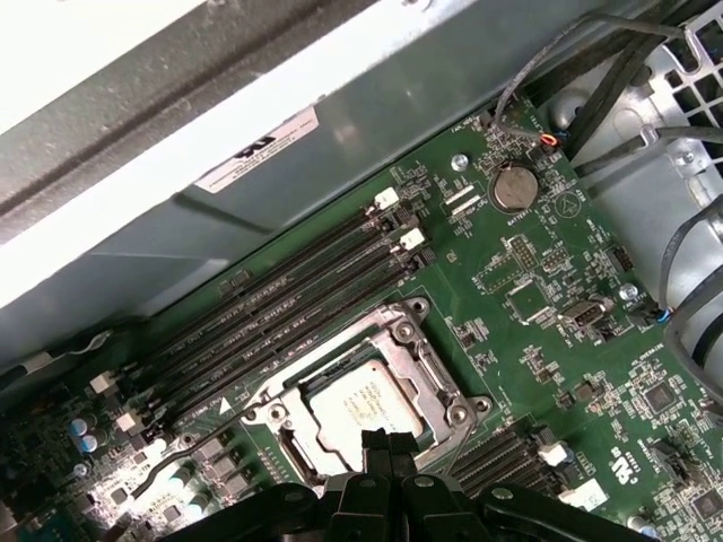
Euclidean the cpu cover seen at x=436, y=378–the point at x=390, y=80	14 cm
the cpu cover seen at x=436, y=378 observed depth	20 cm
the point at x=395, y=326 depth	20 cm
the point at x=356, y=134 observed depth	14 cm
the point at x=368, y=272 → the point at x=507, y=512 length	12 cm
the point at x=507, y=512 distance to camera	10 cm
